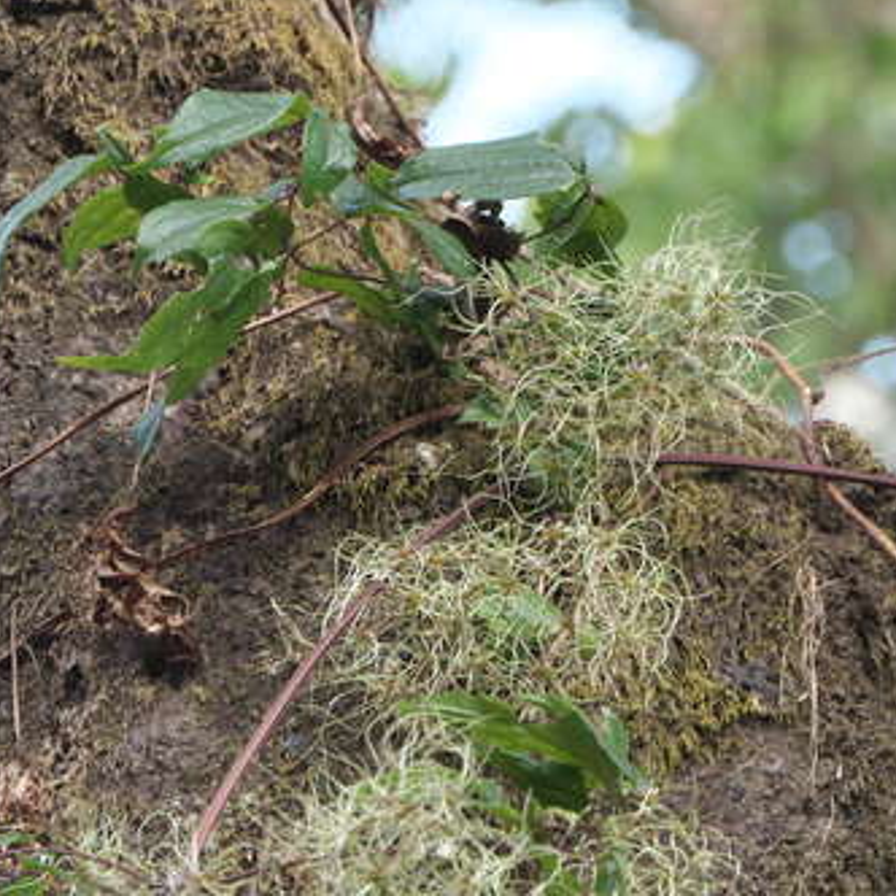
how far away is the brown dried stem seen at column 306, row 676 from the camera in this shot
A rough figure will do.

Approximately 773 millimetres

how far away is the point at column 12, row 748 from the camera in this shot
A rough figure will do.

Approximately 788 millimetres

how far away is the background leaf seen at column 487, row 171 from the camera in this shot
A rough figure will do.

Approximately 805 millimetres

